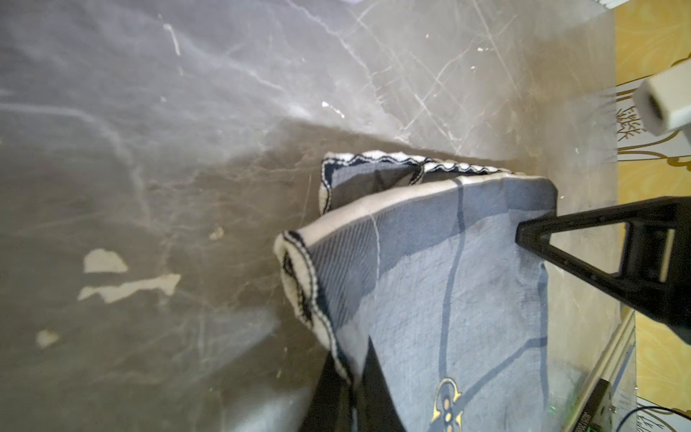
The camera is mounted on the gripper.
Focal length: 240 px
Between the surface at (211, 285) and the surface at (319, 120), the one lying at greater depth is the surface at (319, 120).
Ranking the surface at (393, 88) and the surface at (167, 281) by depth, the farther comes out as the surface at (393, 88).
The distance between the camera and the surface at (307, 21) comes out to 4.2 inches.
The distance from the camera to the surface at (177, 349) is 3.2 inches.
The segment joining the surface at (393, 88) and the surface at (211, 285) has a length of 4.9 inches.
